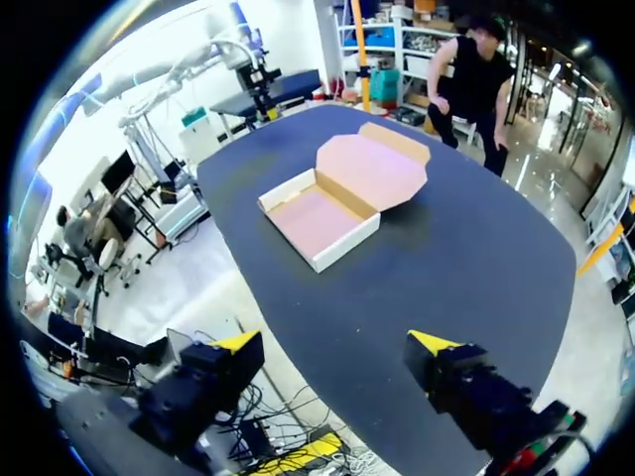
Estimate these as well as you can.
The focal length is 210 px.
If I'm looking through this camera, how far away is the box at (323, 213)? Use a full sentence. The box at (323, 213) sits 0.411 metres from the camera.
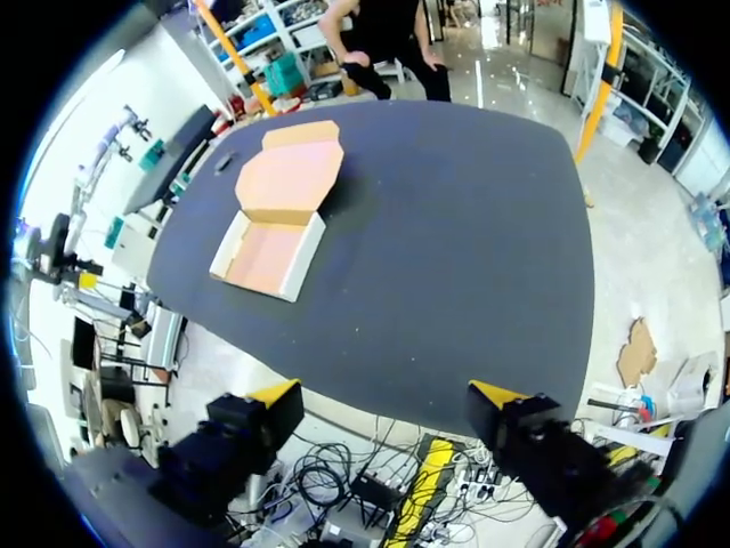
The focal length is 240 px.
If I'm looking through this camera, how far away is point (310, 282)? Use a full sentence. Point (310, 282) sits 0.363 metres from the camera.
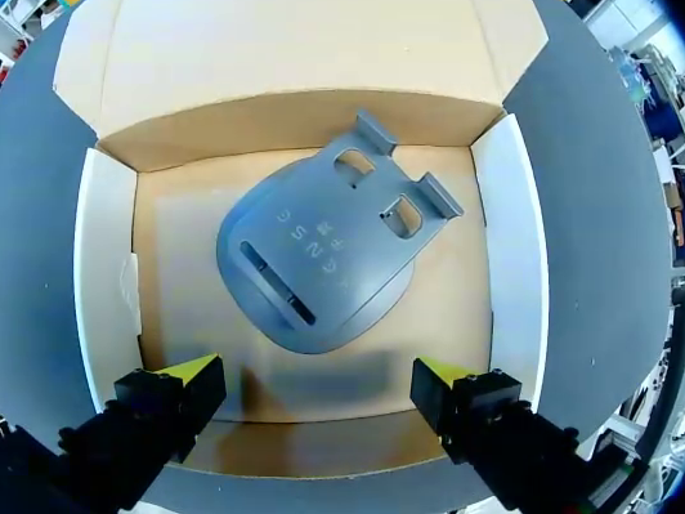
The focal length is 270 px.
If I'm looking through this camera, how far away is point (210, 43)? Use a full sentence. Point (210, 43) sits 0.071 metres from the camera.
